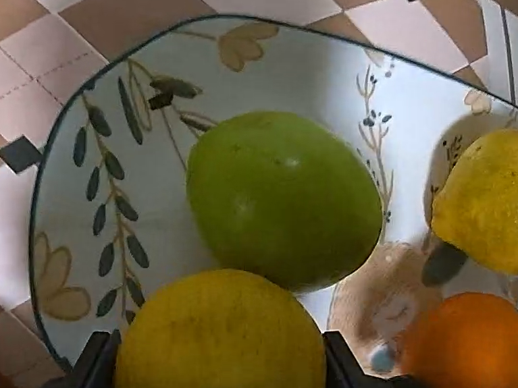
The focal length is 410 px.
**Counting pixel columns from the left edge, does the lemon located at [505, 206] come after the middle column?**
Yes

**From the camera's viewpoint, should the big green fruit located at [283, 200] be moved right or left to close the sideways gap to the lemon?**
Right

